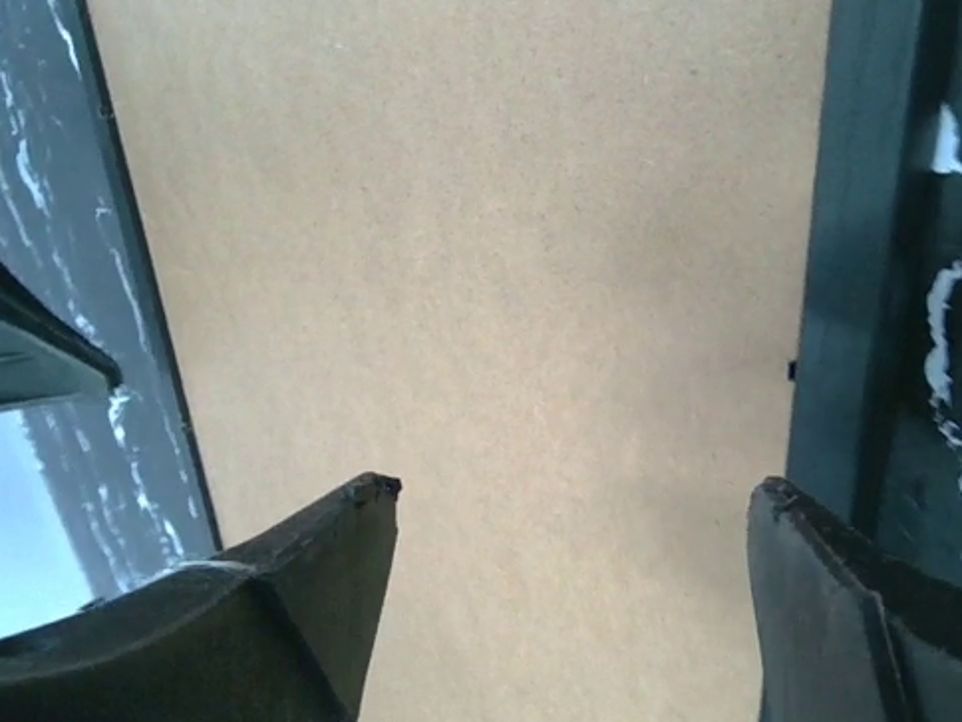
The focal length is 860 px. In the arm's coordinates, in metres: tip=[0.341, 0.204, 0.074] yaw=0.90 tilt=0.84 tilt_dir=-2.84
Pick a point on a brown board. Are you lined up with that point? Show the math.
Brown board: at (470, 156)
Going straight down, the gripper lands at: (738, 396)
Gap right in the image ≈ -0.081 m
Gap up in the image ≈ 0.041 m
Image right, in the arm's axes = (cos(yaw), sin(yaw)) = (cos(0.90), sin(0.90)) = (0.622, 0.783)
Image up, in the arm's axes = (-sin(yaw), cos(yaw)) = (-0.783, 0.622)
Move = gap right * image right + gap up * image up = -0.081 * (0.622, 0.783) + 0.041 * (-0.783, 0.622) = (-0.082, -0.038) m
Goal = tip + move = (0.341, 0.204) + (-0.082, -0.038) = (0.259, 0.166) m
Distance to move = sqrt((-0.082)^2 + (-0.038)^2) = 0.090 m
Lined up (within 0.02 m)? 0.090 >= 0.02, so no
